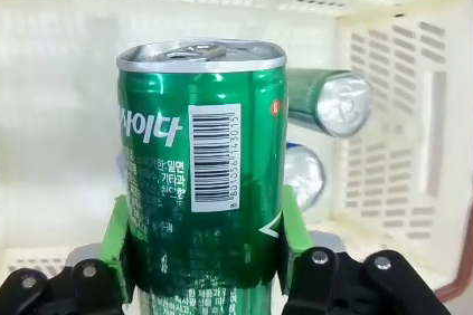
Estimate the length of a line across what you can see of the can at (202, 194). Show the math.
Physical span ≈ 4.6 cm
Endpoints: (127, 196), (279, 192)
Span in the image = √((279 - 127)² + (196 - 192)²) = 152 px
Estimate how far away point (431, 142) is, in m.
0.302
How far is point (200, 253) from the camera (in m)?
0.112
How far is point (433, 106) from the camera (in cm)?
29.9
